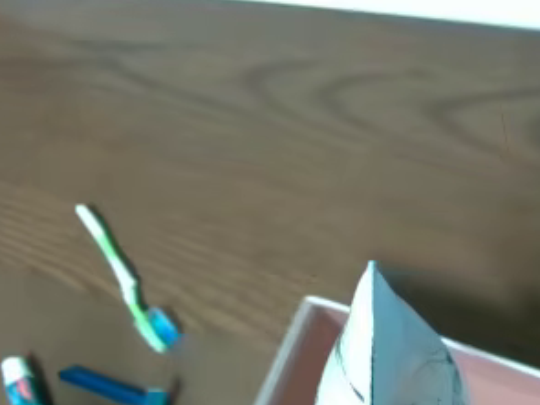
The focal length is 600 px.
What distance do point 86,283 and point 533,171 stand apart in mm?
416

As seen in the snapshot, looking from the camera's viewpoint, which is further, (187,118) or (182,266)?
(187,118)

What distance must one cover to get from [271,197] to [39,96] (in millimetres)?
335

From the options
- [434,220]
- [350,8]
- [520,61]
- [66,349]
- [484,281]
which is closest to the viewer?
[484,281]

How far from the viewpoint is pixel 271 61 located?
0.626m

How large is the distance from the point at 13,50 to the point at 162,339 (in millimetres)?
455

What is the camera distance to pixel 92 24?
0.758 metres

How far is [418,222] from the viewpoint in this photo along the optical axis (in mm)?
483

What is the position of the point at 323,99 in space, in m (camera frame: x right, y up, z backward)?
(0.053, 0.098, -0.579)

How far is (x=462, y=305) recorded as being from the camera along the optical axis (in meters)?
0.438

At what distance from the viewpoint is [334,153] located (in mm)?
547

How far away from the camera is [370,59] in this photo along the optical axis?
0.579 metres

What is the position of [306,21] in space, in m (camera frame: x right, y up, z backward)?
(0.041, 0.187, -0.633)

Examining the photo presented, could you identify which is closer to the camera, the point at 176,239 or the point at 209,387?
the point at 209,387

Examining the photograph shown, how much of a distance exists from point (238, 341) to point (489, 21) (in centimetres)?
36.3

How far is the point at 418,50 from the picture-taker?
0.563 metres

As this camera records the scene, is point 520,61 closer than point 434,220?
No

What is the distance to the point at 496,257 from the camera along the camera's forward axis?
17.45 inches

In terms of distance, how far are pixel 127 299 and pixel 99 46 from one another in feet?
1.075

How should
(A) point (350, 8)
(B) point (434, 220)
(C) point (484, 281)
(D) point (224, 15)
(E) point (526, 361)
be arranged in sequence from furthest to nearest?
(D) point (224, 15), (A) point (350, 8), (B) point (434, 220), (C) point (484, 281), (E) point (526, 361)

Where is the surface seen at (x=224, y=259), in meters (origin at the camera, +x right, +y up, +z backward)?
(-0.038, -0.051, -0.541)

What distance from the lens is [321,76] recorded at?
1.946 ft

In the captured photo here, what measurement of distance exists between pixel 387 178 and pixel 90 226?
0.952 feet
